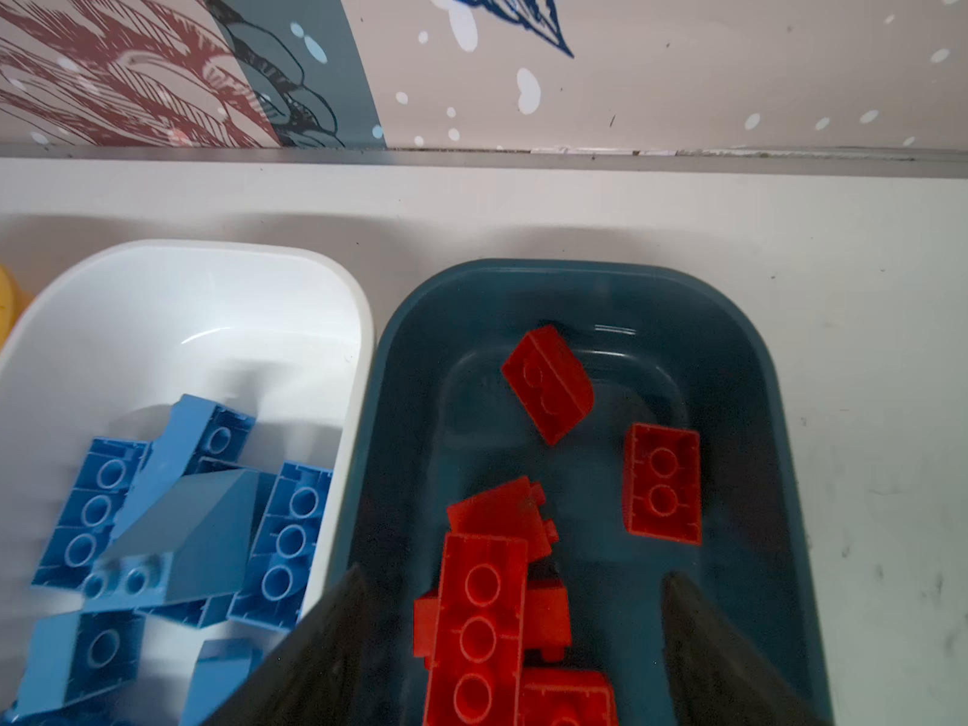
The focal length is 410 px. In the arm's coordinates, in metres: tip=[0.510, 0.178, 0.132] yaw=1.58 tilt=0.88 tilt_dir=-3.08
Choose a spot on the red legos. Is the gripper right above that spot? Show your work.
Red legos: at (481, 628)
Going straight down, the gripper lands at: (519, 572)
Offset right in the picture ≈ -0.014 m
Offset up in the picture ≈ -0.017 m
Picture right, in the arm's axes = (cos(yaw), sin(yaw)) = (cos(1.58), sin(1.58)) = (-0.009, 1.000)
Picture up, in the arm's axes = (-sin(yaw), cos(yaw)) = (-1.000, -0.009)
Move = offset right × picture right + offset up × picture up = -0.014 × (-0.009, 1.000) + (-0.017) × (-1.000, -0.009) = (0.017, -0.014) m
Target = tip + move = (0.510, 0.178) + (0.017, -0.014) = (0.527, 0.164) m
Distance to move = √(0.017² + (-0.014)²) = 0.022 m
Lined up (within 0.02 m)? 0.022 ≥ 0.02, so no
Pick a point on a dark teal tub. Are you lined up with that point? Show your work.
Dark teal tub: at (562, 270)
Going straight down, the gripper lands at: (519, 572)
Offset right in the picture ≈ 0.022 m
Offset up in the picture ≈ 0.115 m
Picture right, in the arm's axes = (cos(yaw), sin(yaw)) = (cos(1.58), sin(1.58)) = (-0.009, 1.000)
Picture up, in the arm's axes = (-sin(yaw), cos(yaw)) = (-1.000, -0.009)
Move = offset right × picture right + offset up × picture up = 0.022 × (-0.009, 1.000) + 0.115 × (-1.000, -0.009) = (-0.115, 0.021) m
Target = tip + move = (0.510, 0.178) + (-0.115, 0.021) = (0.395, 0.199) m
Distance to move = √((-0.115)² + 0.021²) = 0.117 m
Lined up (within 0.02 m)? 0.117 ≥ 0.02, so no
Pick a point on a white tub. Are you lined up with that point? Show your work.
White tub: at (186, 251)
Going straight down, the gripper lands at: (519, 572)
Offset right in the picture ≈ -0.157 m
Offset up in the picture ≈ 0.130 m
Picture right, in the arm's axes = (cos(yaw), sin(yaw)) = (cos(1.58), sin(1.58)) = (-0.009, 1.000)
Picture up, in the arm's axes = (-sin(yaw), cos(yaw)) = (-1.000, -0.009)
Move = offset right × picture right + offset up × picture up = -0.157 × (-0.009, 1.000) + 0.130 × (-1.000, -0.009) = (-0.129, -0.158) m
Target = tip + move = (0.510, 0.178) + (-0.129, -0.158) = (0.381, 0.020) m
Distance to move = √((-0.129)² + (-0.158)²) = 0.204 m
Lined up (within 0.02 m)? 0.204 ≥ 0.02, so no
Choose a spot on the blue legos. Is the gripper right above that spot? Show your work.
Blue legos: at (286, 534)
Going straight down, the gripper lands at: (519, 572)
Offset right in the picture ≈ -0.110 m
Offset up in the picture ≈ 0.014 m
Picture right, in the arm's axes = (cos(yaw), sin(yaw)) = (cos(1.58), sin(1.58)) = (-0.009, 1.000)
Picture up, in the arm's axes = (-sin(yaw), cos(yaw)) = (-1.000, -0.009)
Move = offset right × picture right + offset up × picture up = -0.110 × (-0.009, 1.000) + 0.014 × (-1.000, -0.009) = (-0.013, -0.110) m
Target = tip + move = (0.510, 0.178) + (-0.013, -0.110) = (0.497, 0.068) m
Distance to move = √((-0.013)² + (-0.110)²) = 0.111 m
Lined up (within 0.02 m)? 0.111 ≥ 0.02, so no
